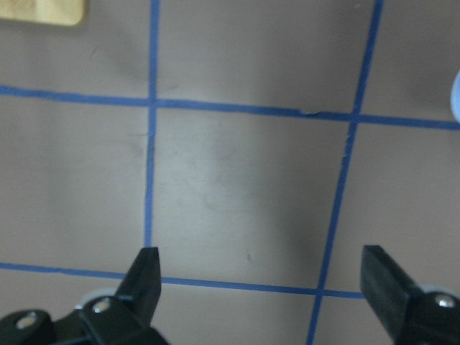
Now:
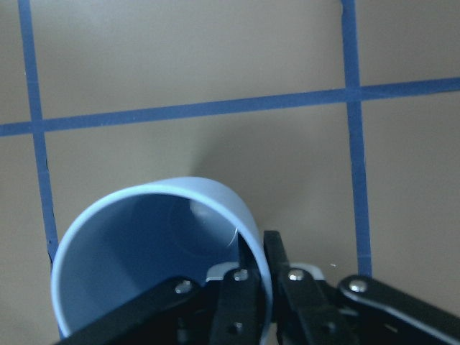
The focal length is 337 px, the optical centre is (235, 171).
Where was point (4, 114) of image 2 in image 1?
out of view
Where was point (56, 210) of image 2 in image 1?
out of view
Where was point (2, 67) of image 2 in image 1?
out of view
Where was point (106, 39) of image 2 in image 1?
out of view
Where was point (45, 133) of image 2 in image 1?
out of view
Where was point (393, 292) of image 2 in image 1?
on the gripper
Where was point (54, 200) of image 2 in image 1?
out of view
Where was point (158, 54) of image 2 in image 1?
out of view
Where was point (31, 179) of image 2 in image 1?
out of view
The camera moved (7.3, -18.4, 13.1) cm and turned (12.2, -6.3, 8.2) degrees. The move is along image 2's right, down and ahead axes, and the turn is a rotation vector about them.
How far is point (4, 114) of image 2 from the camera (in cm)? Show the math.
Match in image 1: out of view, so can't triangulate
Depth by eye ~ 26.1 cm
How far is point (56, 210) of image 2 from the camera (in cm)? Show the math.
Match in image 1: out of view, so can't triangulate
Depth by eye ~ 26.4 cm
